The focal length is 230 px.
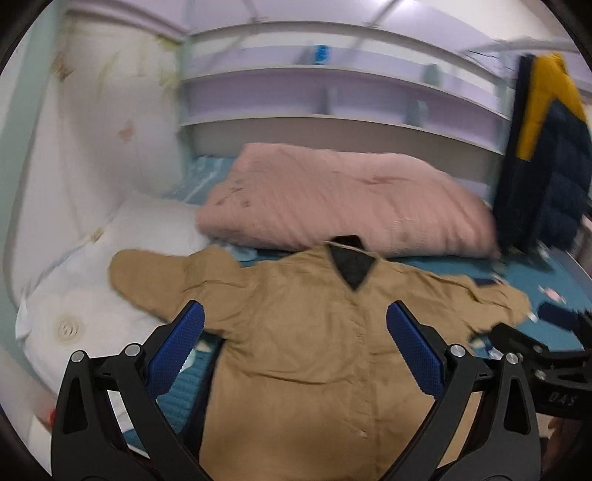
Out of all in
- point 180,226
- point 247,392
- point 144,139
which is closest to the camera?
point 247,392

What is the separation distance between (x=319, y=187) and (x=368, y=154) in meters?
0.370

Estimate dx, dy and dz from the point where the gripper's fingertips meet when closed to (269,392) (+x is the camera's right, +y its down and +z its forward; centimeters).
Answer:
(-4.1, 19.2, 14.5)

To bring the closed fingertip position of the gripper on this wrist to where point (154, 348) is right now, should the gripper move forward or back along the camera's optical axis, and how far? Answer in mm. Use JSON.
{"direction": "back", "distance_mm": 59}

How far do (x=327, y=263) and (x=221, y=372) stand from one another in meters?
0.330

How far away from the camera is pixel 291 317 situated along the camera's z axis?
404 mm

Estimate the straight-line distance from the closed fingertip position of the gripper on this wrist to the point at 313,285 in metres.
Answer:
0.364

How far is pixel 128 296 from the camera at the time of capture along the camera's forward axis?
0.354 meters

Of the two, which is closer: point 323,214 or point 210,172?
point 323,214

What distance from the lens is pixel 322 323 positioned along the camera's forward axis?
40.1 centimetres

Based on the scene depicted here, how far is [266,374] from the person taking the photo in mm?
296

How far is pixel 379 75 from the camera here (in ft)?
2.583

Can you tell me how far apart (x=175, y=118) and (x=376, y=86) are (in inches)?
39.45

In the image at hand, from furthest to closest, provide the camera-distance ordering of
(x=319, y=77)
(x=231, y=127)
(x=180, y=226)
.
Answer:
(x=231, y=127) → (x=319, y=77) → (x=180, y=226)

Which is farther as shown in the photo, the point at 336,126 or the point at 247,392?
the point at 336,126

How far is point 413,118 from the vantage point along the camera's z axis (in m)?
0.912

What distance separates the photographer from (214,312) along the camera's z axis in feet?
1.162

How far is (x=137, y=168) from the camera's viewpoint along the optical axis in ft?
2.247

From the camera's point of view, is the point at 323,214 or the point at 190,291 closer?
the point at 190,291

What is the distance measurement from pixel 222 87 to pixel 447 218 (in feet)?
3.675

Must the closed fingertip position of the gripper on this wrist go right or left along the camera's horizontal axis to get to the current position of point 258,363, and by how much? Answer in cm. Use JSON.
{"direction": "left", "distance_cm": 6.0}

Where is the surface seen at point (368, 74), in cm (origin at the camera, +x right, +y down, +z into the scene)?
(32.7, -75.4, 80.4)

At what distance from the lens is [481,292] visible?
0.402 meters

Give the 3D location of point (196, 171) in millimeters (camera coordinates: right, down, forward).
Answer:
(-518, -343, 1048)

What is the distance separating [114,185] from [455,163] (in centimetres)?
162.3

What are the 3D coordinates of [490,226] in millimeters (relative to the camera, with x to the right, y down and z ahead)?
(647, -39, 554)

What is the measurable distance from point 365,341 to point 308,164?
0.552 metres
